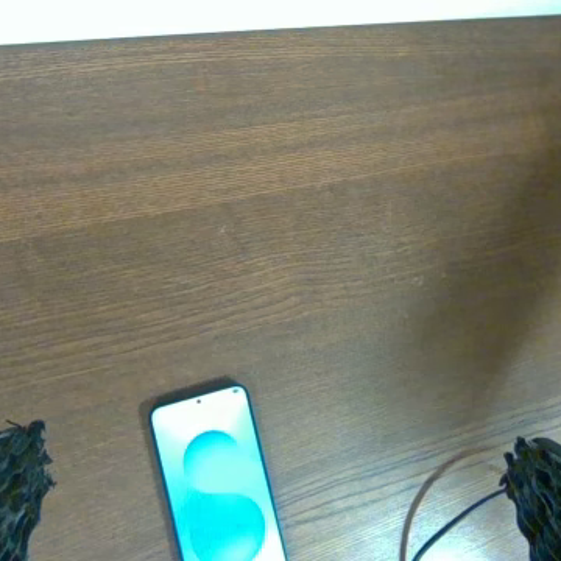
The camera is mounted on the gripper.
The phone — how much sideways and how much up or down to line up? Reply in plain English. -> 0.055 meters to the left and 0.215 meters down, roughly.
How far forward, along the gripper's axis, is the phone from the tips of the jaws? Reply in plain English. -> That'd be 0.206 meters.
